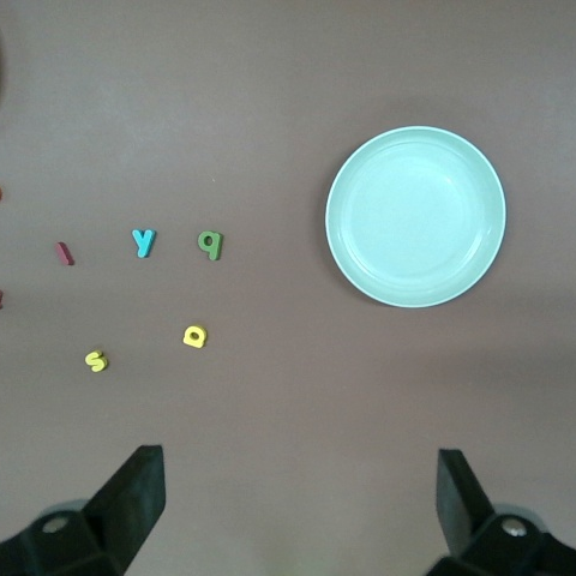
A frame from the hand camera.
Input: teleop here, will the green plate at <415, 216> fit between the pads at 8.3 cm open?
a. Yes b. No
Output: b.
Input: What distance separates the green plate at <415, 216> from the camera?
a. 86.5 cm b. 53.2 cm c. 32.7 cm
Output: b.
